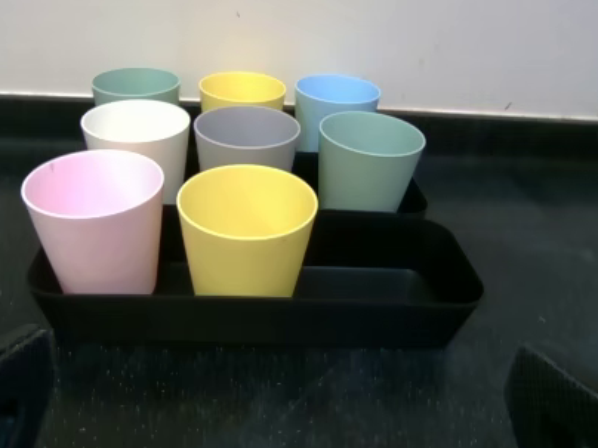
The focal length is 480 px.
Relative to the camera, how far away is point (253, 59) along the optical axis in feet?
1.466

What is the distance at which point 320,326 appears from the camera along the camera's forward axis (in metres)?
0.272

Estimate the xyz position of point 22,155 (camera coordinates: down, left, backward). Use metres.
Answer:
(-0.066, 0.269, -0.443)

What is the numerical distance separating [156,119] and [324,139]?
132 millimetres

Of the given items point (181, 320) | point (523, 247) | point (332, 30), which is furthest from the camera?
point (332, 30)

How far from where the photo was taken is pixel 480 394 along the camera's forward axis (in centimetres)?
27.5

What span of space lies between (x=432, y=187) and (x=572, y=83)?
18.4 centimetres

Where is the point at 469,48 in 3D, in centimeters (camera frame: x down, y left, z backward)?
(-16.7, -16.1, -46.8)

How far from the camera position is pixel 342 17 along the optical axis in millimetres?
436

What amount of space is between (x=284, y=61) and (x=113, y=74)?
0.158 metres

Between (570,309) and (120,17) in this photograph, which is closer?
(570,309)

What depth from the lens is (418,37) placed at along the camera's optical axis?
456 mm

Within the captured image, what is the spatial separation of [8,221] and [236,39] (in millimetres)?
252

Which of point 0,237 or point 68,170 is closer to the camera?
point 68,170

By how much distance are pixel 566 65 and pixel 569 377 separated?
493 millimetres

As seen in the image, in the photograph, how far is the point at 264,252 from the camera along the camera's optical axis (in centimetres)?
24.2

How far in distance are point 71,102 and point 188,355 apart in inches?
12.04

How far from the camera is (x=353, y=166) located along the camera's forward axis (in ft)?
1.059

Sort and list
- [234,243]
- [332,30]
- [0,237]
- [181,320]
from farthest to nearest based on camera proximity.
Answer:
1. [332,30]
2. [0,237]
3. [181,320]
4. [234,243]

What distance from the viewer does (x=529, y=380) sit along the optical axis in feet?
0.312

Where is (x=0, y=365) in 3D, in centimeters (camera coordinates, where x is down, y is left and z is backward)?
(2.4, 5.0, -7.7)

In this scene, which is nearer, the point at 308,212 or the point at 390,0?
the point at 308,212

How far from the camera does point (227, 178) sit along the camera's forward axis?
28.0cm
